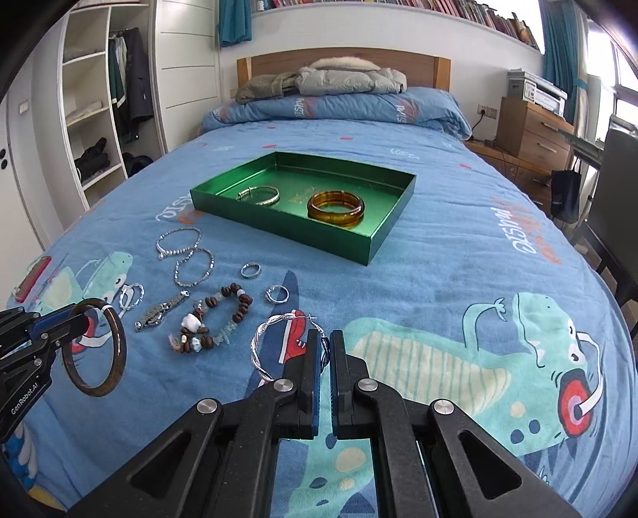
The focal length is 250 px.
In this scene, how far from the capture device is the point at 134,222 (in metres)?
0.35

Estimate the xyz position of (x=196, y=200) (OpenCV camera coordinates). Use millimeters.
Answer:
(-202, -113, 339)

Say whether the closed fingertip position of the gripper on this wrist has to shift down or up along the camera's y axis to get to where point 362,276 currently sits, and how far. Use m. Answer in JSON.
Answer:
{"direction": "up", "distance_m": 0.032}

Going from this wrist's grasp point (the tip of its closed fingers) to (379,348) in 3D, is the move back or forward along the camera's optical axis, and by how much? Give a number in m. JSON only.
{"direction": "forward", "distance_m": 0.052}

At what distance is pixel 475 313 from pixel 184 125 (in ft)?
6.24

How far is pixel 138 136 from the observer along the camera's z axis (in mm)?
1111

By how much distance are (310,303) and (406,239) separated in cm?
14.5

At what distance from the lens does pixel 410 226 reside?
30.5 cm

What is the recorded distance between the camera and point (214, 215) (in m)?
0.33

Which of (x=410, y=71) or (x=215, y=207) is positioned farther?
(x=410, y=71)

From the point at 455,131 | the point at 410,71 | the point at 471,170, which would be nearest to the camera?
the point at 471,170

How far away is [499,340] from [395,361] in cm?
10.2

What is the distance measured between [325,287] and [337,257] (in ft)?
0.14

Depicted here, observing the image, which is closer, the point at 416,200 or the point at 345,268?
the point at 345,268

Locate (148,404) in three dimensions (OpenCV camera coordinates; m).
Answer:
(-0.144, 0.108, 0.140)

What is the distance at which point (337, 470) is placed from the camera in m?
0.12

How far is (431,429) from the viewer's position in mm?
58

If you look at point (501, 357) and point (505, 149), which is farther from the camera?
point (505, 149)

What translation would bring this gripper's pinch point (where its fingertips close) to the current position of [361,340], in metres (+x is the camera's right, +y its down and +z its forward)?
(0.027, 0.017, 0.057)

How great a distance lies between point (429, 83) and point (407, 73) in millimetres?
166

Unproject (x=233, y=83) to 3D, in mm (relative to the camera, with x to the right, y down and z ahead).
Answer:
(-750, -1554, 1475)

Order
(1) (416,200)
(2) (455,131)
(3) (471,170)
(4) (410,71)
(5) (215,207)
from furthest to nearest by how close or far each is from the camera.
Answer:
(4) (410,71)
(2) (455,131)
(3) (471,170)
(1) (416,200)
(5) (215,207)

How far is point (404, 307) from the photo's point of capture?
0.683 feet

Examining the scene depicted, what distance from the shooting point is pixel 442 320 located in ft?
0.64

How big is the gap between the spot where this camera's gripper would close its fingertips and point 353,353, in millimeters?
60

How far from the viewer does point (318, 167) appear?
445 millimetres

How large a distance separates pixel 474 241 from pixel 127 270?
1.540 feet
